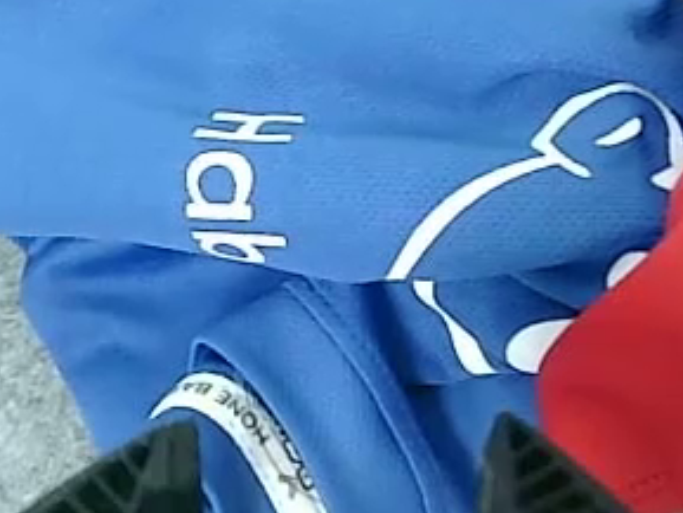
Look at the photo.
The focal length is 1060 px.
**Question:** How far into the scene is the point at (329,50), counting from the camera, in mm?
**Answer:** around 215 millimeters

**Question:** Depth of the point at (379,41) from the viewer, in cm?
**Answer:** around 21.3 centimeters

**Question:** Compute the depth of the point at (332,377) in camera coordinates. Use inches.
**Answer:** around 8.5 inches

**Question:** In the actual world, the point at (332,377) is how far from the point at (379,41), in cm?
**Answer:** around 6.8 centimeters

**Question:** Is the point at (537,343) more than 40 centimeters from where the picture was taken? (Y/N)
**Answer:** N

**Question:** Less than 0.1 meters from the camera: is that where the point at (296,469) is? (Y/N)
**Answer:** N

